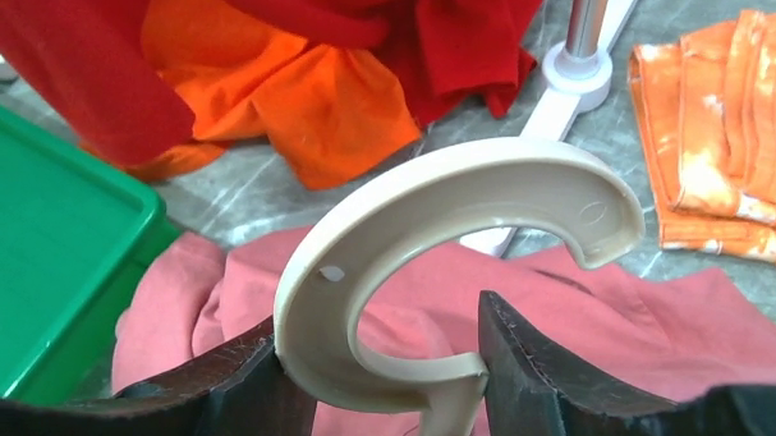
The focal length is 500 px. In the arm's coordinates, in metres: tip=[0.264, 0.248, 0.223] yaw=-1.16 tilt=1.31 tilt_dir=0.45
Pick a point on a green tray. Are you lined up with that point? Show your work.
Green tray: pixel (83, 229)
Spot straight below the gripper: (401, 302)
Error right in the picture ≈ -0.321 m
Error up in the picture ≈ 0.142 m
Picture right, in the arm's axes = (cos(yaw), sin(yaw)) = (cos(-1.16), sin(-1.16)) = (0.399, -0.917)
Picture up, in the arm's axes = (-sin(yaw), cos(yaw)) = (0.917, 0.399)
Move = error right × picture right + error up × picture up = -0.321 × (0.399, -0.917) + 0.142 × (0.917, 0.399) = (0.002, 0.351) m
Target = tip + move = (0.264, 0.248) + (0.002, 0.351) = (0.266, 0.599) m
Distance to move = √(0.002² + 0.351²) = 0.351 m
Lined up (within 0.02 m)? 0.351 ≥ 0.02, so no
